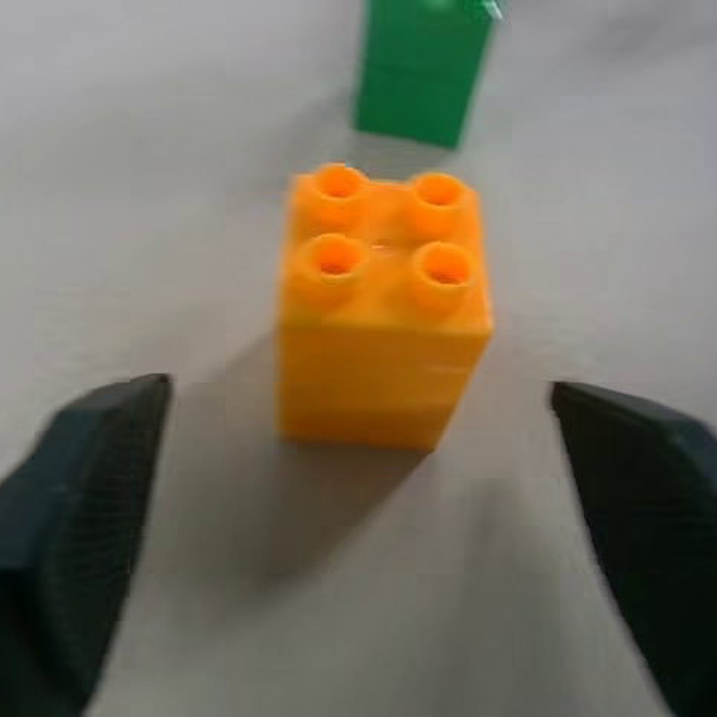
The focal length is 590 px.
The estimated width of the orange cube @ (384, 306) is 3.1 centimetres.
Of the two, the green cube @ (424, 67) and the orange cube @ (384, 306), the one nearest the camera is the orange cube.
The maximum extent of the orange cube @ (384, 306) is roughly 4.7 centimetres.
